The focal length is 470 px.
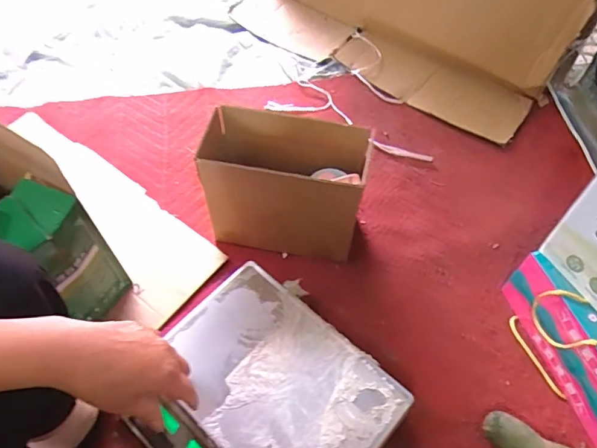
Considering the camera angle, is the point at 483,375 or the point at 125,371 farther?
the point at 483,375

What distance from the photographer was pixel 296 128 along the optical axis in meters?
0.804

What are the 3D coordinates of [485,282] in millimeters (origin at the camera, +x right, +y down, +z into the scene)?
(353, 111, 876)

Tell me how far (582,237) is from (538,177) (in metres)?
0.396

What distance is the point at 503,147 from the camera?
1.081 metres

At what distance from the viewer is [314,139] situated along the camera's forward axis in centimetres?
80.2

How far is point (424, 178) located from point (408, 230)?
151 millimetres

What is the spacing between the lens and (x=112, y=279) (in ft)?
2.635

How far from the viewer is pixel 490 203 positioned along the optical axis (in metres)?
0.992

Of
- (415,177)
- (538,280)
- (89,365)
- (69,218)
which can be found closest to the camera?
(89,365)

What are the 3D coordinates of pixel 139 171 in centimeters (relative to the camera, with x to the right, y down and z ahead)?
(-34.9, -11.6, 104.4)

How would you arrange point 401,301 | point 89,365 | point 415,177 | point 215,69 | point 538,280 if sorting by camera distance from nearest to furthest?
point 89,365
point 538,280
point 401,301
point 415,177
point 215,69

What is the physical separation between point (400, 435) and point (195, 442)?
32.1 cm

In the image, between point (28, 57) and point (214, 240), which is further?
point (28, 57)

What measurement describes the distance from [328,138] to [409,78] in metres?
0.510

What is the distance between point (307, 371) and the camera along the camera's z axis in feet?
2.241

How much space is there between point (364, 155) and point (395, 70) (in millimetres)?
499

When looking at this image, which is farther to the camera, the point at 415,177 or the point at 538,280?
the point at 415,177

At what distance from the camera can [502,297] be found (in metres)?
0.851

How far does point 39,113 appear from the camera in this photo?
1128mm

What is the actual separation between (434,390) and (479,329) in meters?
0.145

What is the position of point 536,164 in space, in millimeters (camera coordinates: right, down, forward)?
(535, -134, 1047)

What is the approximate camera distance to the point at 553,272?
2.447 feet
